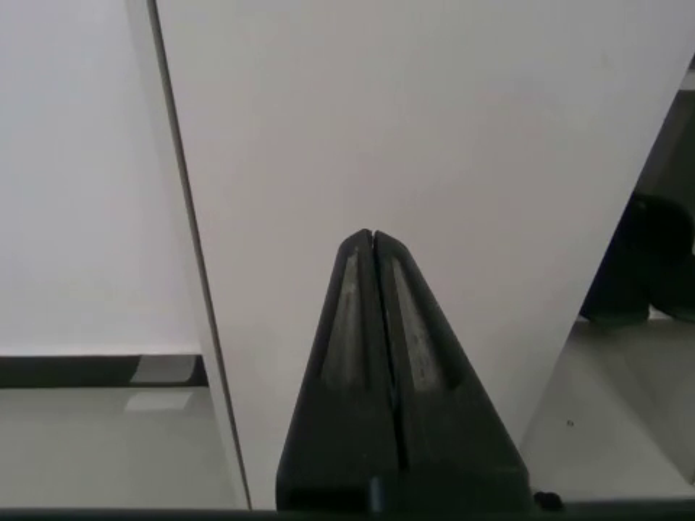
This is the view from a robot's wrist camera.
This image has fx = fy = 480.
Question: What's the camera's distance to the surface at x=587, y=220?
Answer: 40.7 cm from the camera.

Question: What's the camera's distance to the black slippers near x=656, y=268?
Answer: 51.7 cm from the camera.

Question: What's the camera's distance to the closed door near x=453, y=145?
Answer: 35.4 cm from the camera.

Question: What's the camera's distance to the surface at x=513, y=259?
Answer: 43.8 cm from the camera.

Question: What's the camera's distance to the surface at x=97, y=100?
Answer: 52.0 cm from the camera.

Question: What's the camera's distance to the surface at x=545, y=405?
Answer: 65.4 cm from the camera.

